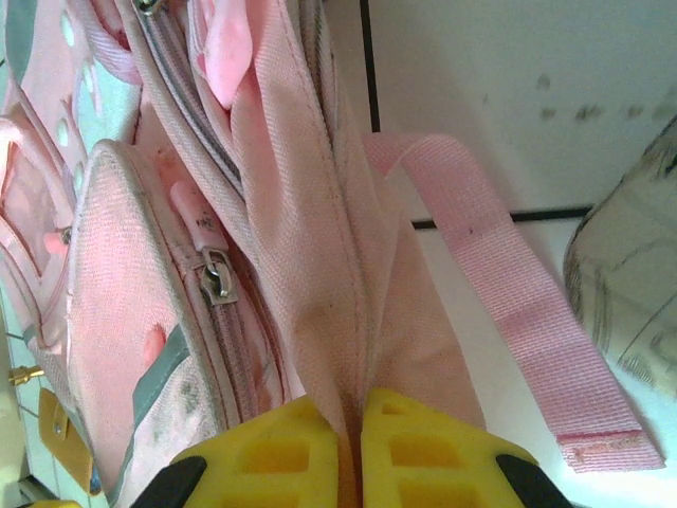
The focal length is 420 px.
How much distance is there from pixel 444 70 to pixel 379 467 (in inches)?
5.30

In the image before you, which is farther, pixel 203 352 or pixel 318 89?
pixel 203 352

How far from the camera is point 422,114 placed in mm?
155

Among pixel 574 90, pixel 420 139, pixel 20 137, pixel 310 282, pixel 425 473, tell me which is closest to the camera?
pixel 425 473

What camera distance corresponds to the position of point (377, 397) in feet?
0.28

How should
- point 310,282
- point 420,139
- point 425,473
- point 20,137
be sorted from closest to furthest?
point 425,473 → point 310,282 → point 420,139 → point 20,137

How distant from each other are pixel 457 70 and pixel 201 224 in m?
0.10

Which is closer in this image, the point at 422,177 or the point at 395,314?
the point at 395,314

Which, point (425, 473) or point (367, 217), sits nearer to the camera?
point (425, 473)

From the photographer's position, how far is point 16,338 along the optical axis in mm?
533

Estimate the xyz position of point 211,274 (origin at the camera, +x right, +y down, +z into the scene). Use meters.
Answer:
(-0.038, 0.005, 0.125)

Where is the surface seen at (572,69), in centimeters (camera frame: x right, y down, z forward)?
(7.0, -5.7, 12.4)

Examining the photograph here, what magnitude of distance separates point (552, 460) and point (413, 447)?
10.3cm

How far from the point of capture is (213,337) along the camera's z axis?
125 mm

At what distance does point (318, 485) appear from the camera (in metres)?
0.06

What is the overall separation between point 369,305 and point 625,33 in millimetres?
106

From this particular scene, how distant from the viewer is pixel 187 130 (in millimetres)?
122

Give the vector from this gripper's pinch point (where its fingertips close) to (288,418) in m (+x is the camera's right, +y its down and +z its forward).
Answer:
(-0.011, -0.005, -0.017)

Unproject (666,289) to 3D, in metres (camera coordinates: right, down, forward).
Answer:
(0.073, 0.007, 0.092)

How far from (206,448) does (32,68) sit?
27.7 centimetres

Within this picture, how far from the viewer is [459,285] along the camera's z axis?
156 mm

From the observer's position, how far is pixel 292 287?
0.09 m

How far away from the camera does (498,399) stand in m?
0.15

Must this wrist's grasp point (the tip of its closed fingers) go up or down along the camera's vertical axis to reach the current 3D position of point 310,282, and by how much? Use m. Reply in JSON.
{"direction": "up", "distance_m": 0.030}

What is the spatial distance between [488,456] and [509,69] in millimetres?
121

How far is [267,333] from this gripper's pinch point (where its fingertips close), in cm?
4.4

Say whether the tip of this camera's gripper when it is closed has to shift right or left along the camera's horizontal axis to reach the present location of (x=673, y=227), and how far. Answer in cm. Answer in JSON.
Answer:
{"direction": "right", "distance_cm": 7.0}
